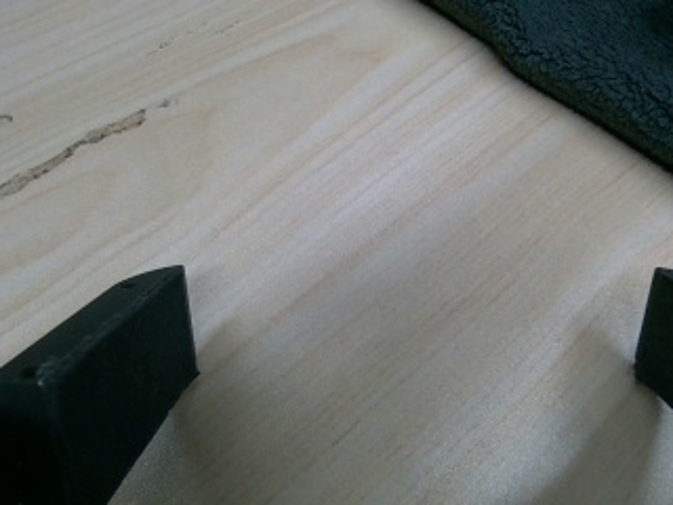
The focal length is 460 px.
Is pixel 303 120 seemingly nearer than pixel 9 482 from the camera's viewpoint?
No

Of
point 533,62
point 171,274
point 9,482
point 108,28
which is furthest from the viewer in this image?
point 108,28

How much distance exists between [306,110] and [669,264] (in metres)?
0.10

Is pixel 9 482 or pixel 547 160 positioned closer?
pixel 9 482

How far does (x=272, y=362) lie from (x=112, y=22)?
0.13 m

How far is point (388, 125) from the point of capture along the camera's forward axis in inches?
4.95

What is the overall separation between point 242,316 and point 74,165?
0.07 m

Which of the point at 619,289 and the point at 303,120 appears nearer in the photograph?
the point at 619,289

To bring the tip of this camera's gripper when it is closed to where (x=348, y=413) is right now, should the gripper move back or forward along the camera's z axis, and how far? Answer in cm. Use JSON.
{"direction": "back", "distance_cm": 1.9}

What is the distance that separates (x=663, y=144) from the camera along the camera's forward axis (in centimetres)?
11.0

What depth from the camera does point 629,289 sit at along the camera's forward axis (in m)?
0.10

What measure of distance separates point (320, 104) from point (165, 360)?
0.08 metres

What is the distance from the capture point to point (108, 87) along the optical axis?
140 mm

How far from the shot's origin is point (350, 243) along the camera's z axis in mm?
110

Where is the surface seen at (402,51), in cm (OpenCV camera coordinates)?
(2.1, -6.2, 13.9)

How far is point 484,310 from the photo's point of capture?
0.329 feet

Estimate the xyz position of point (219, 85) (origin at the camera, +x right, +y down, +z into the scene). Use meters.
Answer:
(-0.034, -0.049, 0.137)

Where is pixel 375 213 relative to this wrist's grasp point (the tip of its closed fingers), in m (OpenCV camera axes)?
(-0.009, -0.017, 0.001)

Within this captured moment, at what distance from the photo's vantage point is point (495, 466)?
0.09 metres

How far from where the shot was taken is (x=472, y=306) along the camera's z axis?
3.97 inches

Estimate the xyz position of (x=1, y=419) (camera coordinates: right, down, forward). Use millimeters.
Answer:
(-37, 19, 54)

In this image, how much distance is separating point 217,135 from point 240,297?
0.05m

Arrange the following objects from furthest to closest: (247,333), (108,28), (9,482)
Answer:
(108,28) → (247,333) → (9,482)

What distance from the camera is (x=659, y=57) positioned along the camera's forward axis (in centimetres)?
11.8

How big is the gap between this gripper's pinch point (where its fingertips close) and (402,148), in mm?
37

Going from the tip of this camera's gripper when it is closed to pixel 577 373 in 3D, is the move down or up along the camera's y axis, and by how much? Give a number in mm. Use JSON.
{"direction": "down", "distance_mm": 18}

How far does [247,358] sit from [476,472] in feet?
0.17
